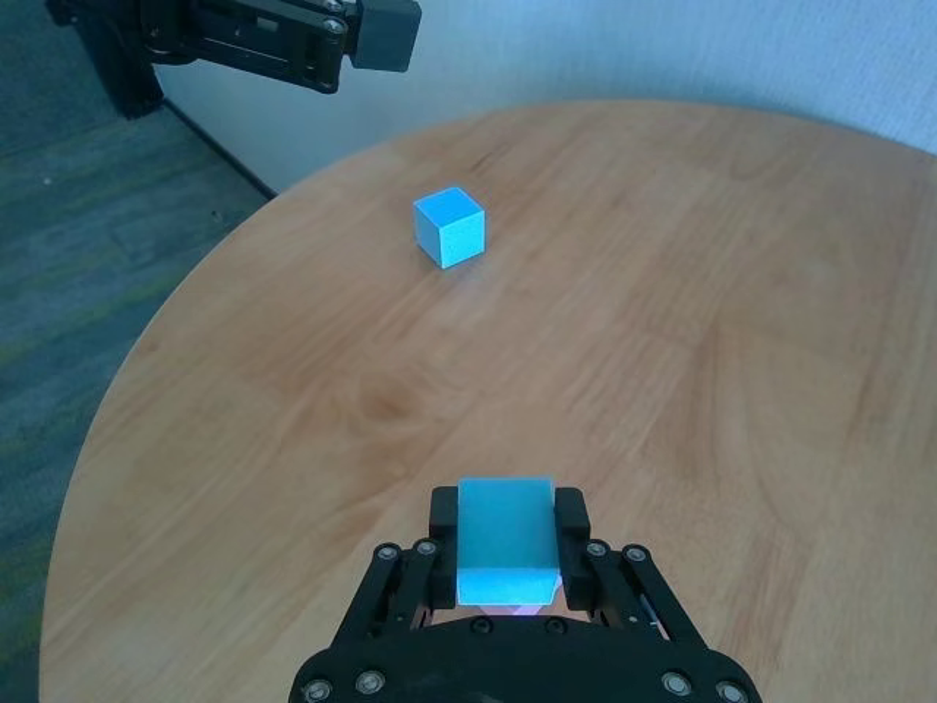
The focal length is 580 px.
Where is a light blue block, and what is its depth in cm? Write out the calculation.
Position in the image: (447, 216)
Edges: (418, 240), (484, 211)
Span in the image = √((484 - 418)² + (240 - 211)²) = 72 px
Actual span ≈ 4.3 cm
Distance = focal length · actual span / span in the image = 580 · 4.3 / 72 = 34.6 cm
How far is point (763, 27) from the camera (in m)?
0.45
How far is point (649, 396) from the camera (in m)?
0.28
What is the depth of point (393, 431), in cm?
26.8
